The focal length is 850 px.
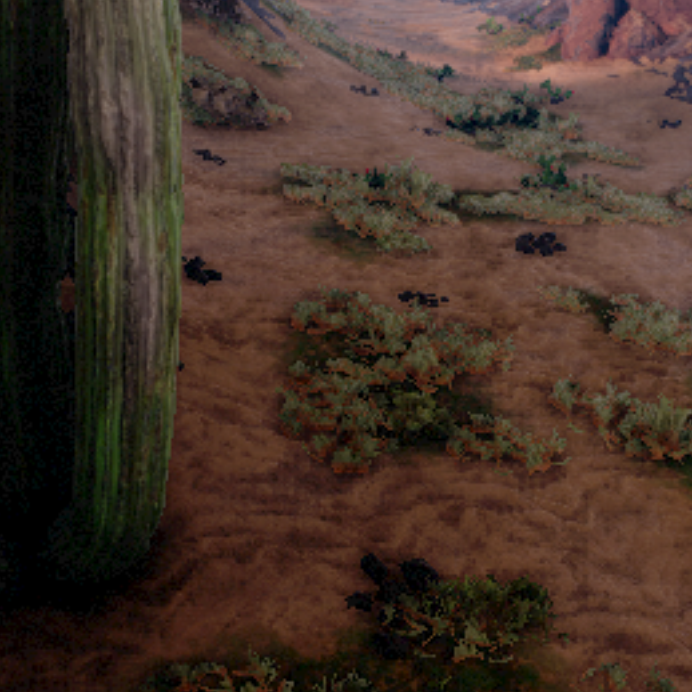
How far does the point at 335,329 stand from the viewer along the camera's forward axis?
778 cm

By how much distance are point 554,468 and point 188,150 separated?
25.9ft

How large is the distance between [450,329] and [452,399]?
4.56 ft

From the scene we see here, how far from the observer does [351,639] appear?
13.8 feet

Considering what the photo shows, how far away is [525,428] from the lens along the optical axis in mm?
6512

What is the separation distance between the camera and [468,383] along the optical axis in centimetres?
715

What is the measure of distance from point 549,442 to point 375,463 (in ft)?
4.52

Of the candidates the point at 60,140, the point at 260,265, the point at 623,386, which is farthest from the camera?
the point at 260,265

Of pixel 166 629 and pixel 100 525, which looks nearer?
pixel 100 525

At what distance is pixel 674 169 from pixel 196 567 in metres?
14.5

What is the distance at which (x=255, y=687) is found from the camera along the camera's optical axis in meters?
3.75

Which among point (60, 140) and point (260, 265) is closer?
point (60, 140)

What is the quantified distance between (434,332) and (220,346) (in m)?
2.09

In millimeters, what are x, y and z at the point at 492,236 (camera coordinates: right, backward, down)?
(1896, -11027, -1315)

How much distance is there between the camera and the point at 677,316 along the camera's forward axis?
910 cm

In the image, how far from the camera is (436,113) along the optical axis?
17.2 metres

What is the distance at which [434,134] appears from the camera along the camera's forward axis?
16019 mm

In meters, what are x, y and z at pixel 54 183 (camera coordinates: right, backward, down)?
(-1.12, -3.67, -0.60)

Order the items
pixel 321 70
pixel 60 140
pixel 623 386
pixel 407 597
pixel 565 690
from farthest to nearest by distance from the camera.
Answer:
pixel 321 70, pixel 623 386, pixel 407 597, pixel 565 690, pixel 60 140

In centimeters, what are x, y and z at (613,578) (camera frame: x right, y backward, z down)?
(164, -495, 142)

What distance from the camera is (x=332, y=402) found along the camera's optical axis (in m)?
6.43

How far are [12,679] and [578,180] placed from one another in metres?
12.1

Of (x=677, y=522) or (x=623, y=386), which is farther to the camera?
(x=623, y=386)
